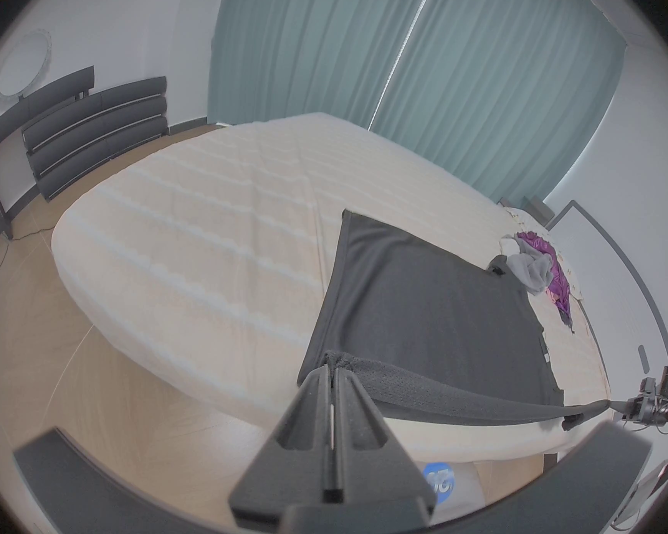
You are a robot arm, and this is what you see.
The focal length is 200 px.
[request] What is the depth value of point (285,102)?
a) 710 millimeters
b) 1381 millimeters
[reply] b
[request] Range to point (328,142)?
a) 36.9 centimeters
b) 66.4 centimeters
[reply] b
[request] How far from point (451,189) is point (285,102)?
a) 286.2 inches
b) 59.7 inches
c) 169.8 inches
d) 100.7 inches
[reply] b
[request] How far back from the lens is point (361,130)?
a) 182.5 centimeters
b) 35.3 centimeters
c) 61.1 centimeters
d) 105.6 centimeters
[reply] d
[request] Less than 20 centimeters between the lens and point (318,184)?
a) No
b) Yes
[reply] a
